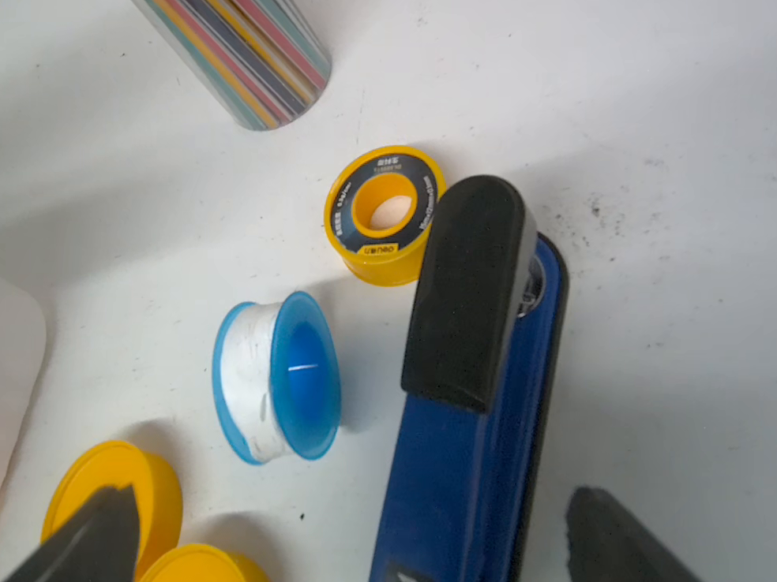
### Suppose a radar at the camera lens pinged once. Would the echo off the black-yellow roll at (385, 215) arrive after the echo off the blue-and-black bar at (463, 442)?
yes

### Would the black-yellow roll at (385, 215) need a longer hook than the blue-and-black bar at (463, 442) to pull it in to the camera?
yes

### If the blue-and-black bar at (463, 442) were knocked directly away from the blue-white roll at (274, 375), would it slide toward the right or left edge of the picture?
right

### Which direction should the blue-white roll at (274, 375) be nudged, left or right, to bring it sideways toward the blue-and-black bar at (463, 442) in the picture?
right

